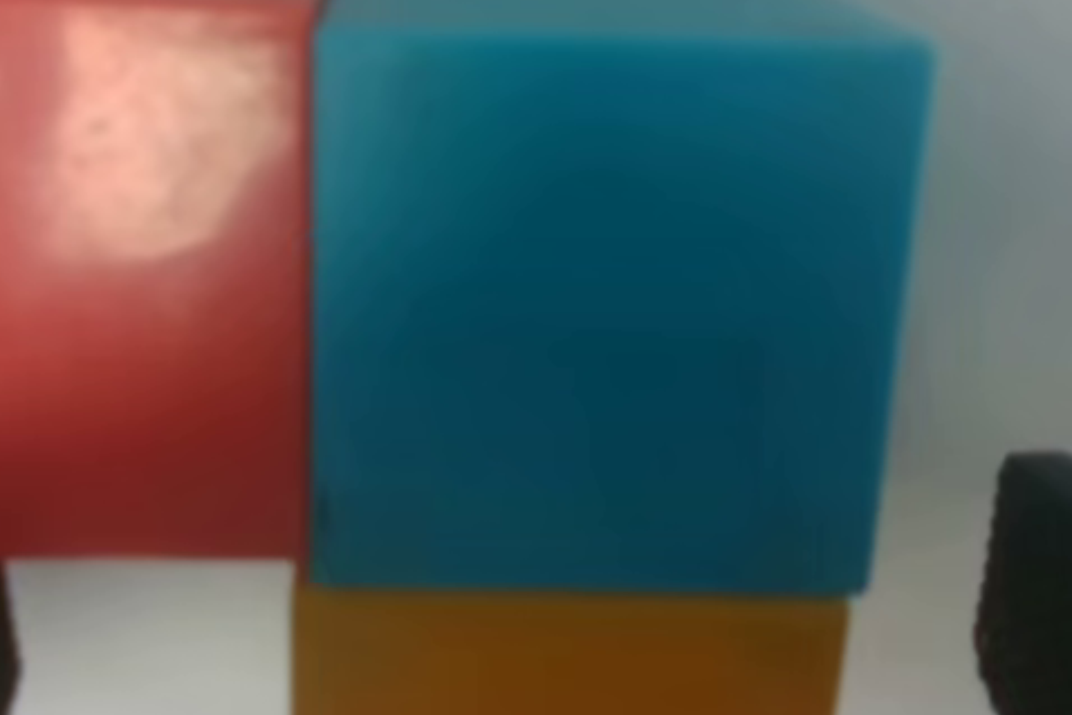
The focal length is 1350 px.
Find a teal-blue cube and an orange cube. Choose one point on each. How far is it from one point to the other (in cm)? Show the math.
Teal-blue cube: at (599, 281), depth ~ 9.4 cm
Orange cube: at (566, 662), depth ~ 10.5 cm
Gap in the image plane ~ 3.0 cm
Depth gap = 10.5 - 9.4 = 1.1 cm
Total distance = sqrt(gap in the image plane**2 + depth gap**2) = sqrt(3.0**2 + 1.1**2) = 3.2 cm
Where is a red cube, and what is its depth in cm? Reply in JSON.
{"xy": [16, 243], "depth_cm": 9.5}
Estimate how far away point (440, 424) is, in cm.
9.7
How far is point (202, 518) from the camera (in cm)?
10.0
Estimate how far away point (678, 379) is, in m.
0.096
